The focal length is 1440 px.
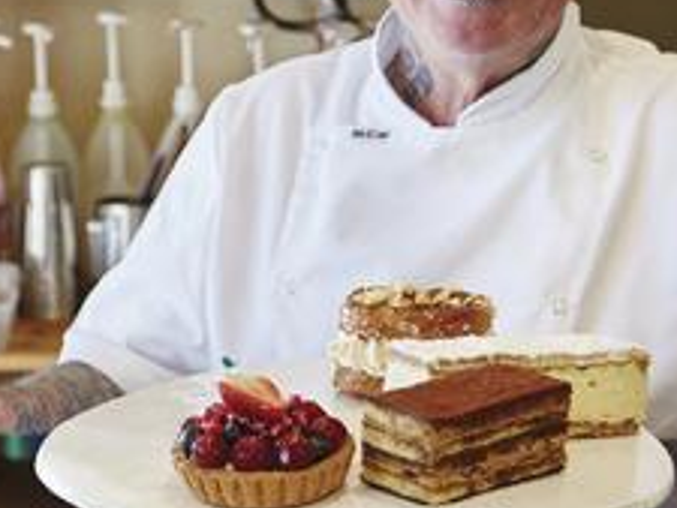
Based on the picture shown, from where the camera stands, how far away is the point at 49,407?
4.07ft

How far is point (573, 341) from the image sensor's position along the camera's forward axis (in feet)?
3.43

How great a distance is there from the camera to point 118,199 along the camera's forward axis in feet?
7.25

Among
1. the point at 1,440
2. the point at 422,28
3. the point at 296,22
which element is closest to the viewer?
the point at 1,440

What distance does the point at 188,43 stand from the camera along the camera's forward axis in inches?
87.7

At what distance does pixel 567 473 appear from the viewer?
0.91 m

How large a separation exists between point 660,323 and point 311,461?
2.04 feet

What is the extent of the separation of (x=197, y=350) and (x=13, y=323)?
751mm

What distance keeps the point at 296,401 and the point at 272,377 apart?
0.18 meters

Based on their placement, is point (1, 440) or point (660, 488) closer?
point (660, 488)

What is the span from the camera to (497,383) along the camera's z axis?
2.96 ft

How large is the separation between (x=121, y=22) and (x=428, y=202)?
38.7 inches

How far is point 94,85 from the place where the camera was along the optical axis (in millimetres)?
2369

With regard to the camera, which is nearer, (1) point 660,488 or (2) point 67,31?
(1) point 660,488

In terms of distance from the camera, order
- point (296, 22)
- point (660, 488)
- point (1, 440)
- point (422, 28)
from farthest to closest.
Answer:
point (296, 22)
point (422, 28)
point (1, 440)
point (660, 488)

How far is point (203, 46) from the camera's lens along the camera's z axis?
2378mm

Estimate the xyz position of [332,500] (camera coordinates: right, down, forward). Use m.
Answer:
(0.00, 0.14, 0.86)

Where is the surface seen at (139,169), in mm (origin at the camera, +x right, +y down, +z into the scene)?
(-319, -135, 2298)

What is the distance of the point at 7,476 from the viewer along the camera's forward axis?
95cm

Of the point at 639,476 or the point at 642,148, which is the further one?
the point at 642,148

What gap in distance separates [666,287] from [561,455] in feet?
1.66

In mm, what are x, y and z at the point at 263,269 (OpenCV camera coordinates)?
(-77, 15, 1476)

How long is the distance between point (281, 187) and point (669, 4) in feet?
11.4
